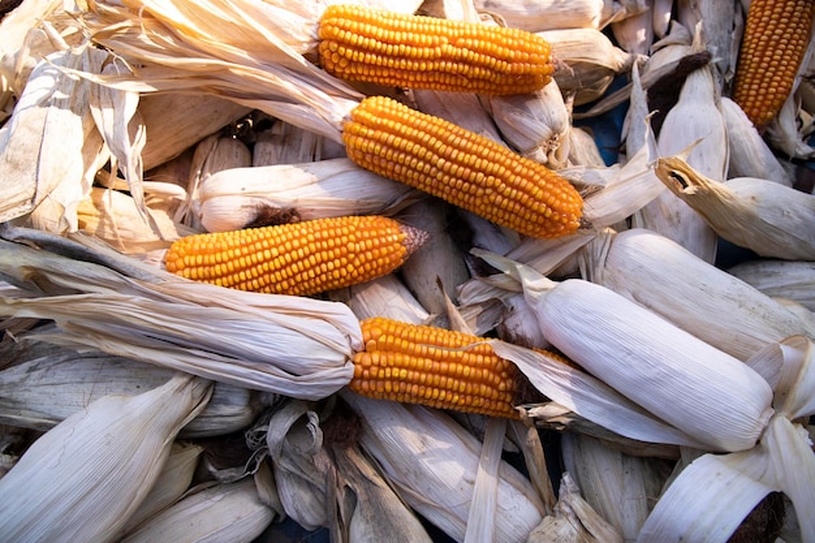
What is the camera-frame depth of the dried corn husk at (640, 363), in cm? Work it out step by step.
Opposite edges: (471, 250), (771, 416)
True span parallel to the image plane ~ 21.1 cm
Apparent span = sqrt((771 - 471)**2 + (416 - 250)**2) = 343 px
Focal length ~ 600 px
Depth = focal length * true span / apparent span = 600 * 21.1 / 343 = 36.9 cm
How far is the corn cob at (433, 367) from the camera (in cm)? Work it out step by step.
Opposite edges: (353, 355), (516, 381)
True span parallel to the image plane ~ 10.7 cm
Apparent span = sqrt((516 - 353)**2 + (381 - 355)**2) = 165 px
Depth = focal length * true span / apparent span = 600 * 10.7 / 165 = 38.9 cm
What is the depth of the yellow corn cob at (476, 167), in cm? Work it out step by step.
Opposite edges: (345, 120), (582, 219)
True span parallel to the image plane ~ 18.1 cm
Apparent span = sqrt((582 - 345)**2 + (219 - 120)**2) = 257 px
Depth = focal length * true span / apparent span = 600 * 18.1 / 257 = 42.3 cm
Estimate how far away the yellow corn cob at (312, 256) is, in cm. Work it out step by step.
Opposite edges: (165, 269), (428, 236)
True span parallel to the image plane ~ 18.1 cm
Apparent span = sqrt((428 - 165)**2 + (269 - 236)**2) = 265 px
Depth = focal length * true span / apparent span = 600 * 18.1 / 265 = 41.0 cm
